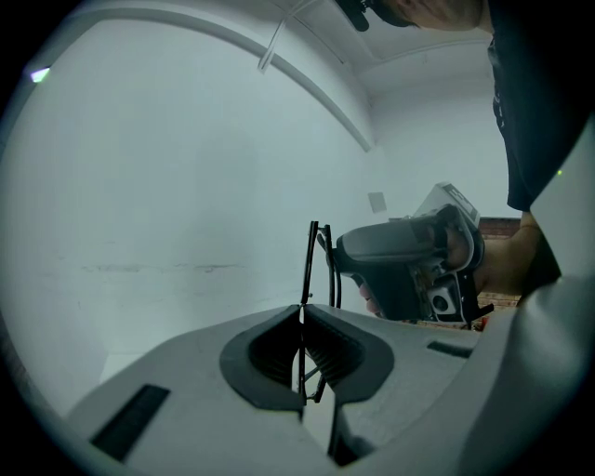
Query: Find the real distance, not the image one, between point column 171, row 224 and point column 301, row 138. Measure in meters.
Result: 0.698 m
Query: Let me know whether point column 302, row 208 is farther from the camera than 2 m. Yes or no?
Result: no
Query: How far away does point column 268, row 211 sit from the point where this was shot (meters)?
Result: 0.548 m
Query: depth of point column 301, row 138
Measure in meters.
Result: 0.654 m
Query: Compute the depth of point column 218, row 116 in camera coordinates. Measure in meters.
Result: 0.371 m
Query: depth from camera for point column 200, row 191
Measure in meters.
Result: 0.375 m
Query: What's the z-distance of point column 171, row 224 from the camera (meters)?
Result: 0.324 m
Query: So how far away from us is point column 247, row 310 in this picture (meters)?
Result: 0.490 m
